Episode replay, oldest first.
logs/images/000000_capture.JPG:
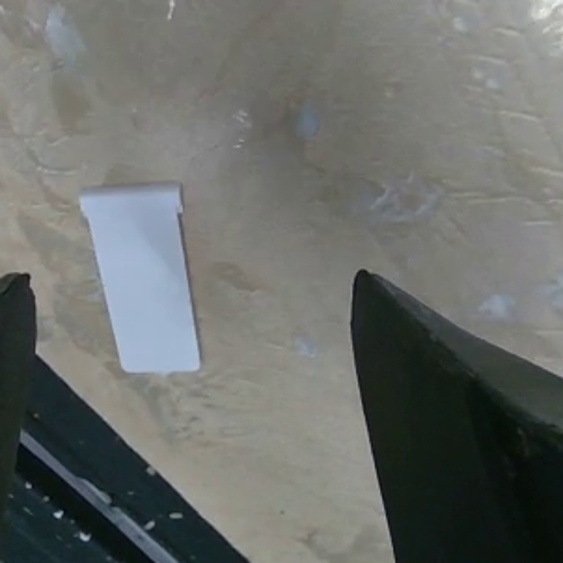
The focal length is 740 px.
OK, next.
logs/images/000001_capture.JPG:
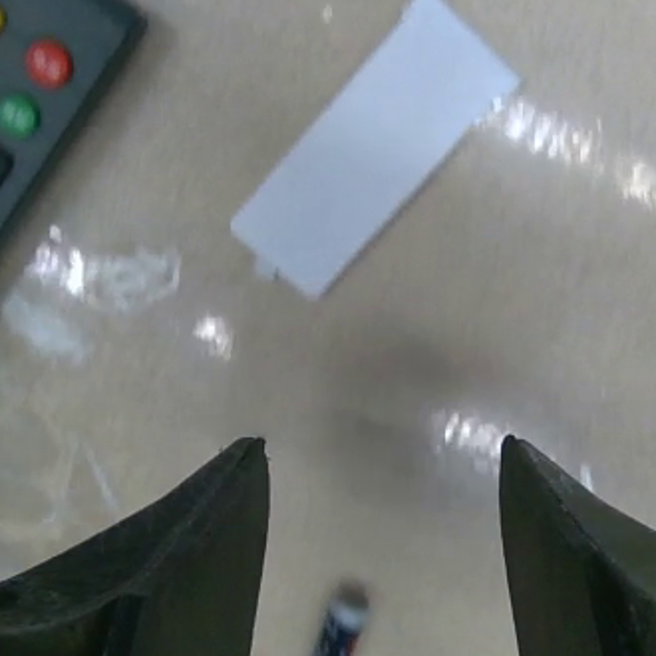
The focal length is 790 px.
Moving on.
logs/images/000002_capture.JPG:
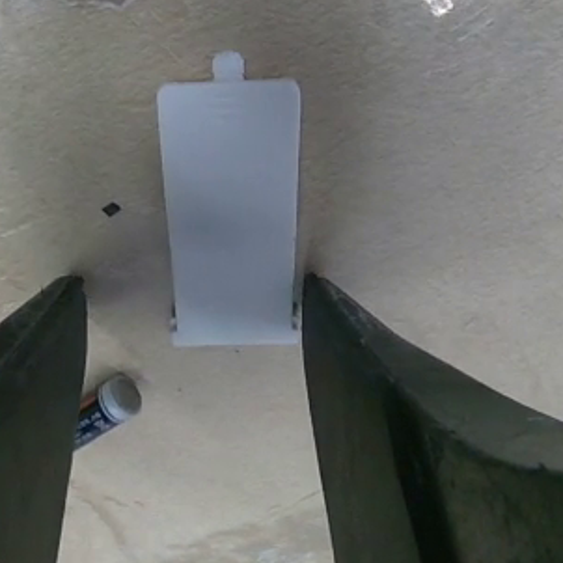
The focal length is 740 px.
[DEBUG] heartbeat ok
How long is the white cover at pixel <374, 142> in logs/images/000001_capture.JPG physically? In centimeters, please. 6cm
